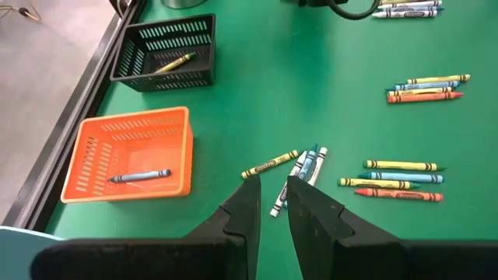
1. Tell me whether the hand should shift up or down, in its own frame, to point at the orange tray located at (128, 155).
To aim directly at the orange tray located at (128, 155), the end effector must shift, in its own frame, down.
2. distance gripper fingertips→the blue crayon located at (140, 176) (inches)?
I'd put it at 11.3 in.
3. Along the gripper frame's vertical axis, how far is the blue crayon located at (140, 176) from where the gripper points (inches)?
The up/down move of the end effector in its own frame that lines it up with the blue crayon located at (140, 176) is 4.2 in down.
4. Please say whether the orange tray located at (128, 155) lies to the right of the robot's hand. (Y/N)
N
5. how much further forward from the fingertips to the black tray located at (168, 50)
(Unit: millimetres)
Approx. 376 mm.
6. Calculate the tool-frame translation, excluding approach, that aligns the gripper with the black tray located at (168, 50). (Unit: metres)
To center the black tray located at (168, 50) on the tool axis, the gripper moves 0.158 m to the left and 0.056 m up.
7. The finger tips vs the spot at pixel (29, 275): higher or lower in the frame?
In the frame, the finger tips appear higher than the spot at pixel (29, 275).
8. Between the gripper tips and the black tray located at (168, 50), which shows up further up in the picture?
The black tray located at (168, 50) is further up in the picture.
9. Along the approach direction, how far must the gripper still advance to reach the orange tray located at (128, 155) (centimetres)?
Approximately 24.5 cm.
